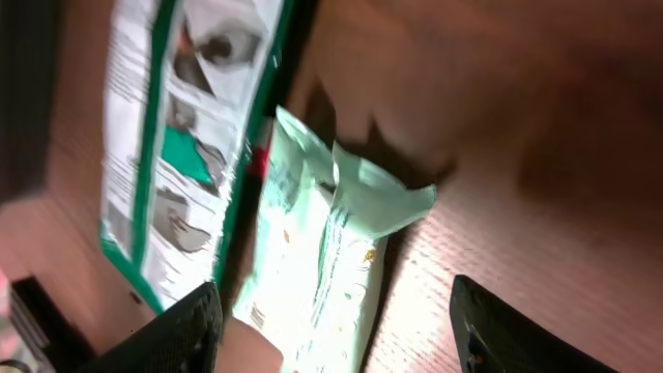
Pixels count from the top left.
Query: How far is the pouch at <322, 271> from the end of the gripper fingers?
Result: 0.042 m.
